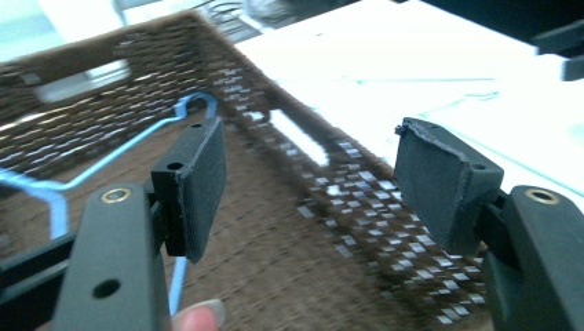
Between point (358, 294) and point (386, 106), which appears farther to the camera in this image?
point (386, 106)

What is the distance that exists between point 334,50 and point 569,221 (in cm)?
49.5

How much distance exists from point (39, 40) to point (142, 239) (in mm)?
1739

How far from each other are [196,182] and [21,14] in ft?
5.564

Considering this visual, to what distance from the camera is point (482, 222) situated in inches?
3.14

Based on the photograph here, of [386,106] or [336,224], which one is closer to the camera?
[336,224]

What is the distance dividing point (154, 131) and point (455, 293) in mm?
346

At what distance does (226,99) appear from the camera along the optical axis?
14.00 inches

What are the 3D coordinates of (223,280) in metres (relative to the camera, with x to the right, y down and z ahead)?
(-0.058, 0.098, 0.253)

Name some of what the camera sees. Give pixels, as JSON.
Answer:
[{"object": "hanger", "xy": [138, 138]}]

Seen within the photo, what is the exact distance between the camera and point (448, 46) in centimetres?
52.9

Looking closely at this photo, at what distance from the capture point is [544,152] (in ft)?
1.198

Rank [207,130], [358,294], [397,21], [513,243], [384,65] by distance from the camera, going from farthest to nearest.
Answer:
[397,21]
[384,65]
[358,294]
[207,130]
[513,243]

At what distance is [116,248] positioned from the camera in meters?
0.059

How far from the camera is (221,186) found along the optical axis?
110 mm

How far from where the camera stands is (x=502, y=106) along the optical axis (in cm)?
42.2

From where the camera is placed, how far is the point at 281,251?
27.1 cm

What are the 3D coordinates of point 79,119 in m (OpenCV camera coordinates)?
(-0.229, -0.050, 0.319)
